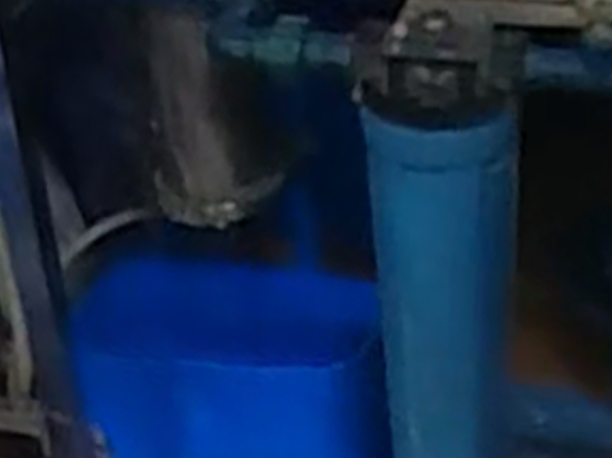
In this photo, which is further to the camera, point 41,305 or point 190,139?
point 190,139

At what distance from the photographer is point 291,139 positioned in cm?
140.8

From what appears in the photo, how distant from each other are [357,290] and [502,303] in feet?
1.035

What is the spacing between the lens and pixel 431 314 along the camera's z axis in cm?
135.0

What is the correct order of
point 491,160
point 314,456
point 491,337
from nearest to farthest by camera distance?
point 491,160 → point 491,337 → point 314,456

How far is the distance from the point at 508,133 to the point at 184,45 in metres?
0.344

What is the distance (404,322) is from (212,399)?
314 millimetres

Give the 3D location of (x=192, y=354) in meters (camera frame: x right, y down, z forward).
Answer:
(-0.116, 0.129, 1.592)

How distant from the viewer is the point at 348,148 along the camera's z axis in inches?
53.76

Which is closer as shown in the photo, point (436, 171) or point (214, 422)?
point (436, 171)

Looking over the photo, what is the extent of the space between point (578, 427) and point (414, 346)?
38.3cm

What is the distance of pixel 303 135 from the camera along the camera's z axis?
1.372 meters

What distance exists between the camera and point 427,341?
1.374 meters

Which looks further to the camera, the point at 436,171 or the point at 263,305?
the point at 263,305

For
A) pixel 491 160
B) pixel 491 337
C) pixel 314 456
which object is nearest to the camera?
pixel 491 160

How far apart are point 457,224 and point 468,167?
0.217ft

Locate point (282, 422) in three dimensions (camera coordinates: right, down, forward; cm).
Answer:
(-2.4, 19.7, 158.2)

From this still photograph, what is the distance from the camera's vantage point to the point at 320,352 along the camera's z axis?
155.5 cm

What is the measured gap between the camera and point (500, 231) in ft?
4.125

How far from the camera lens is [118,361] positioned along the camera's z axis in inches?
63.56

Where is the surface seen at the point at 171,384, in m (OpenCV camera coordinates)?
(-0.139, 0.160, 1.600)

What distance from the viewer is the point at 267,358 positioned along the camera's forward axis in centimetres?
156.6
